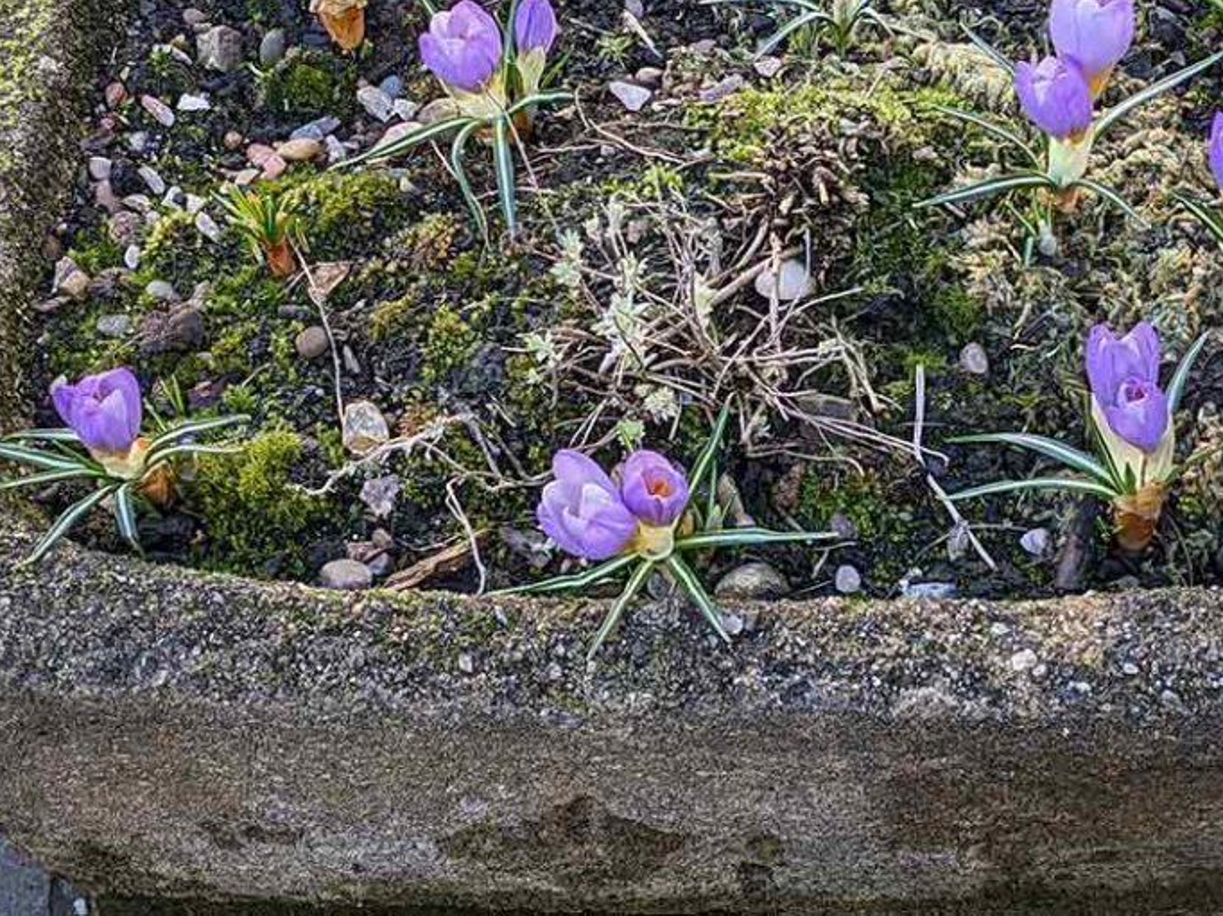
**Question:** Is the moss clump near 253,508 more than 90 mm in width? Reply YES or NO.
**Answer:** NO

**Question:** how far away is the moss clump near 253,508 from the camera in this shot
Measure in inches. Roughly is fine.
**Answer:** Looks like 40 in.

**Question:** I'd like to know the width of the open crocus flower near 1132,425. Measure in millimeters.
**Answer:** It's about 23 mm across.

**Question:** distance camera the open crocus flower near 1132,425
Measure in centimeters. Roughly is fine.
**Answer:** 96 cm.

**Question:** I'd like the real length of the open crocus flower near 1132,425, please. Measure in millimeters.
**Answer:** About 64 mm, I think.

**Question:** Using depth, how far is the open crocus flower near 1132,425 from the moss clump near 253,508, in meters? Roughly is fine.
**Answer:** The distance is about 0.29 m.

